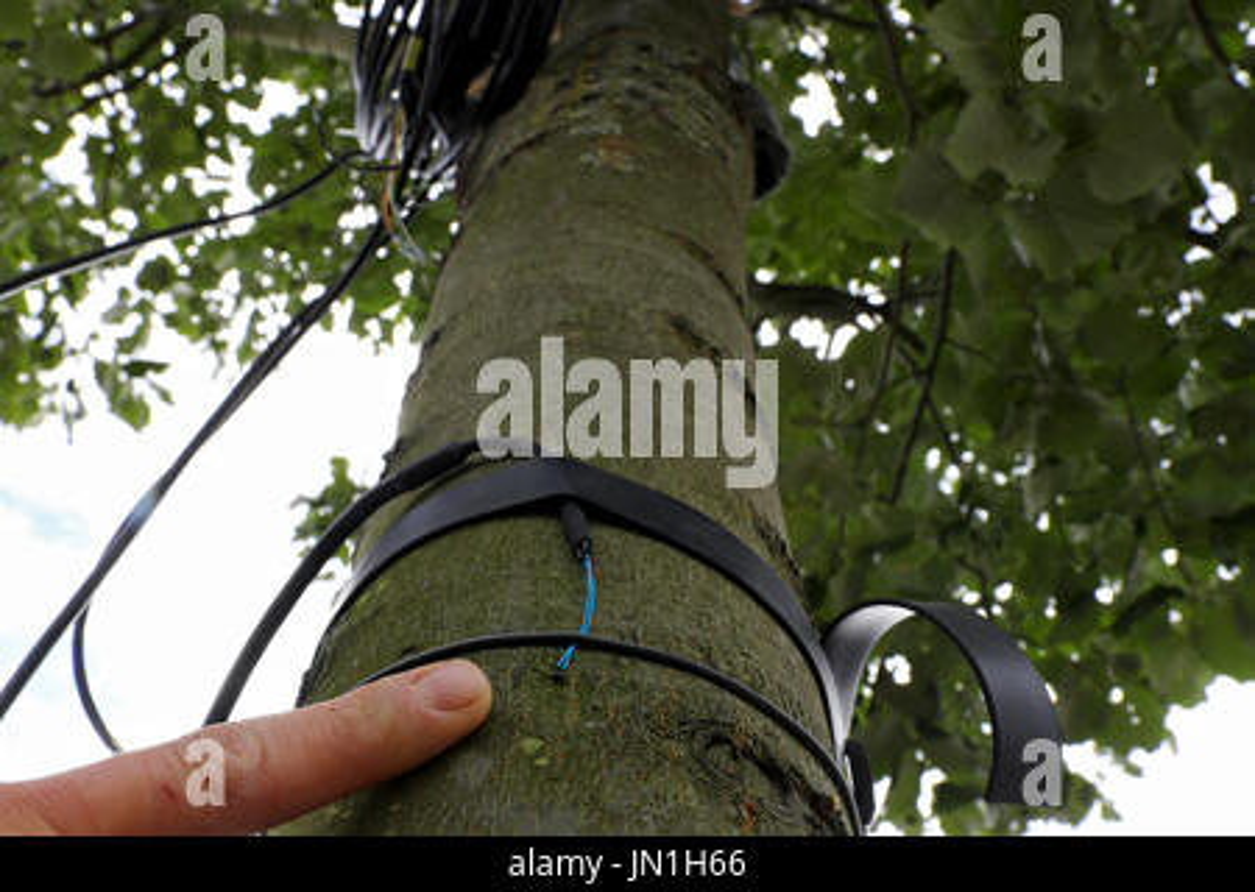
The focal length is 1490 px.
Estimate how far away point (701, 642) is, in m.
0.62
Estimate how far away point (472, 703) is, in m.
0.56
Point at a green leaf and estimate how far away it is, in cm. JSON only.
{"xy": [999, 143], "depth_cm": 90.9}
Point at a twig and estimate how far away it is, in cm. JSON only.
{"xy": [927, 374], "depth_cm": 139.5}
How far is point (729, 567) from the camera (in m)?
0.66
